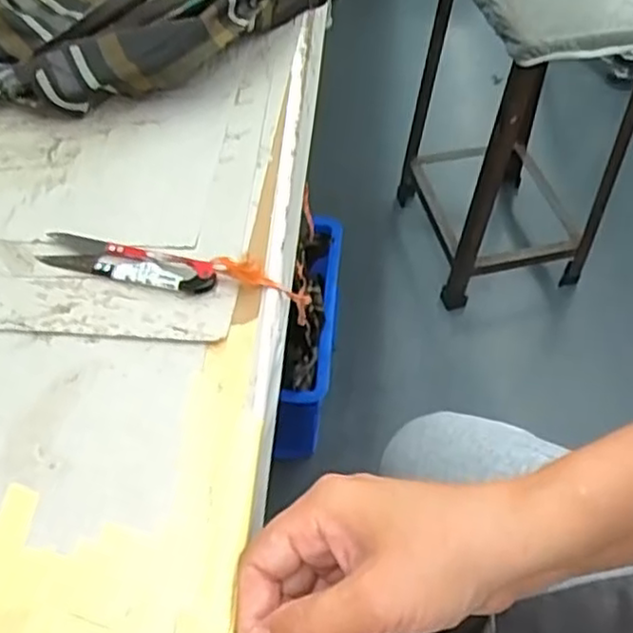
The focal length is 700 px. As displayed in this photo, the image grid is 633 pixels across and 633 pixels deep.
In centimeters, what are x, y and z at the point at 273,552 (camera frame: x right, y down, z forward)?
(-1.7, 9.3, 28.2)

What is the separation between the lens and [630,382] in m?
1.369

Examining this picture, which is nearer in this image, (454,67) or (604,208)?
(604,208)

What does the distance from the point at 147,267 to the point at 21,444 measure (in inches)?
4.34

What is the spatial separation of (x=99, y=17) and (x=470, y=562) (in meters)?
0.427

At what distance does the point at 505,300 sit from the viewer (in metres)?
1.319

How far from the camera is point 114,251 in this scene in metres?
0.401

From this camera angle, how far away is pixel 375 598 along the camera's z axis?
24.8 cm

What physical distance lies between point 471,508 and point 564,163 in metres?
1.796

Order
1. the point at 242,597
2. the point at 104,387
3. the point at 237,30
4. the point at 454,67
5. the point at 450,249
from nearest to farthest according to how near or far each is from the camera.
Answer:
the point at 242,597, the point at 104,387, the point at 237,30, the point at 450,249, the point at 454,67

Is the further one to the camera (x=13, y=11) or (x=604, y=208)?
(x=604, y=208)

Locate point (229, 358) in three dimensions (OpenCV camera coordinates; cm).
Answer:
(-4.4, 2.1, 36.0)

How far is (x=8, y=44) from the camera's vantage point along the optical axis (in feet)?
1.585

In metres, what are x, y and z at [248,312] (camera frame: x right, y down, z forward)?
(-0.036, -0.002, 0.377)

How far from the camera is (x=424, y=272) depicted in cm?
138.9

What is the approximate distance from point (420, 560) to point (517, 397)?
1160 millimetres

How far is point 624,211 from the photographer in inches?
51.18

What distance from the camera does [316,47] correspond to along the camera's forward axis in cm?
57.5

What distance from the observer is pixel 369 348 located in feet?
4.167

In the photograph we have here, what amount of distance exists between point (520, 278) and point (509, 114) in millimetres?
405

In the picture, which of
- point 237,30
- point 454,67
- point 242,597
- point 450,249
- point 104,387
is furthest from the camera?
point 454,67

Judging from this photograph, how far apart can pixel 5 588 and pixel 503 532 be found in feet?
0.648
